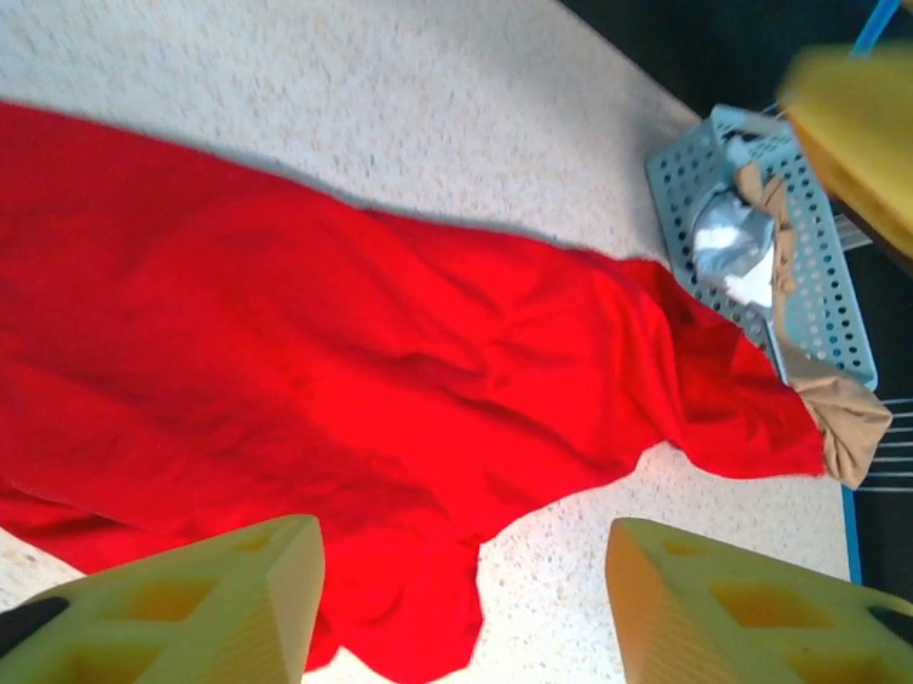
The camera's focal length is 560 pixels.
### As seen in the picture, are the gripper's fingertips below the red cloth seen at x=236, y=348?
Yes.

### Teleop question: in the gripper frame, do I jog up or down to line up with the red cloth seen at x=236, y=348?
Down.

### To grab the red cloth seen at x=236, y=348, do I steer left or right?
Left.

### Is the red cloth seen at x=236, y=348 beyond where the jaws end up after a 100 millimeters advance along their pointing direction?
Yes.

